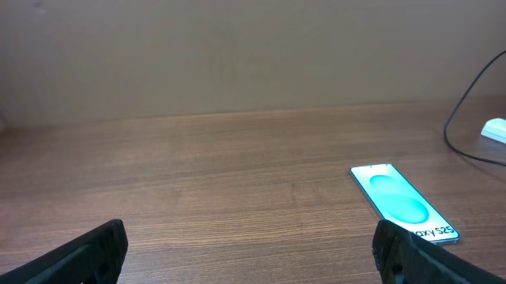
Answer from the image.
Q: How far away from the fingertips is the phone @ (401, 206)? Answer in mm. Digits only.
A: 298
